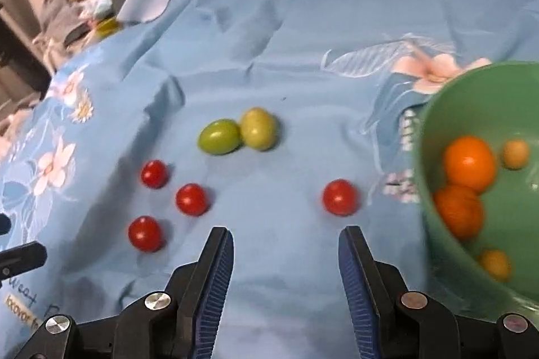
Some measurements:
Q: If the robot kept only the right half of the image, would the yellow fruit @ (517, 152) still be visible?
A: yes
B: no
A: A: yes
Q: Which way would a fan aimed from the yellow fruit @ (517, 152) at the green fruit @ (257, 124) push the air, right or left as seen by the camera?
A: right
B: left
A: B: left
